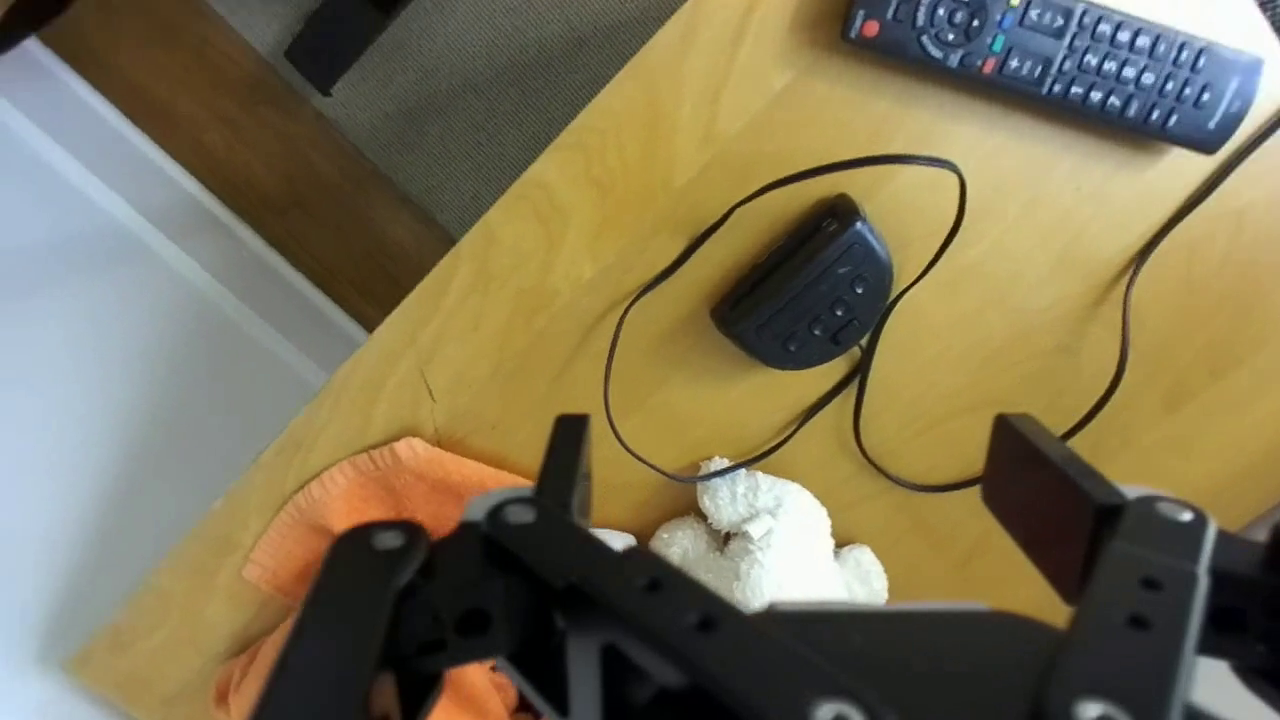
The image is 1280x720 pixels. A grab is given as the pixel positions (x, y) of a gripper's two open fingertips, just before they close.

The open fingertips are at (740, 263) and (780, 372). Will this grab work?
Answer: Yes

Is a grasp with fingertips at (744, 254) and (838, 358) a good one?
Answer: Yes

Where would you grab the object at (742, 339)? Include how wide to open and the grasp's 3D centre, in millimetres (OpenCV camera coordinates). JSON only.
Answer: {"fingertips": [[791, 208], [888, 314]], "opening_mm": 85, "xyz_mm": [110, -56, 412]}

